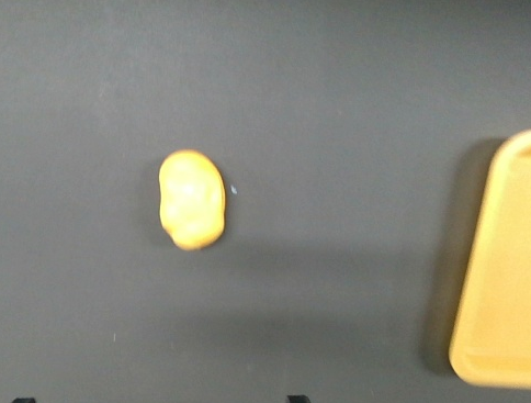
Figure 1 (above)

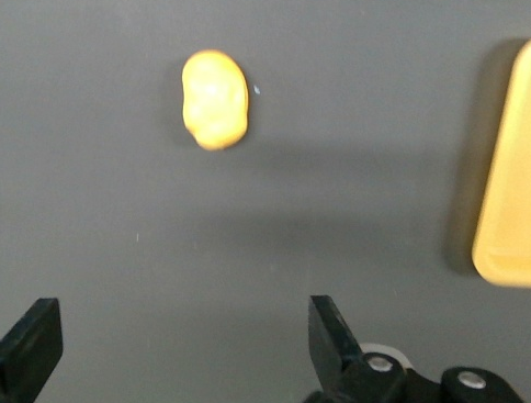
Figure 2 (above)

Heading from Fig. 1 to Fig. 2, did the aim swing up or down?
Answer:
down
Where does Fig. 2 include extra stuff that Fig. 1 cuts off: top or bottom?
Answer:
bottom
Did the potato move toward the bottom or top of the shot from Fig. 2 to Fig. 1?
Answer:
bottom
